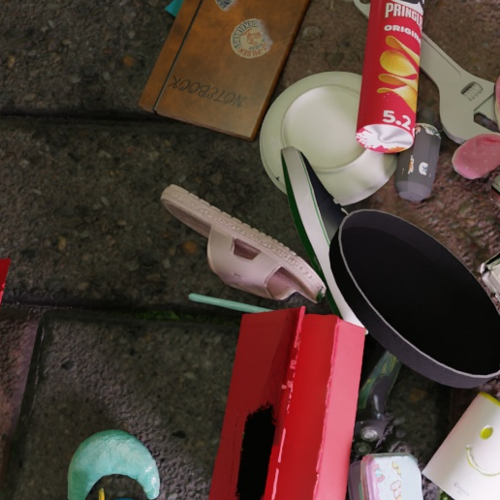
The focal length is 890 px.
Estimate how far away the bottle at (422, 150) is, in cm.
105.6
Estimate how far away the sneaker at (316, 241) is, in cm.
102.0
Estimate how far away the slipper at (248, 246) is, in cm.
102.3
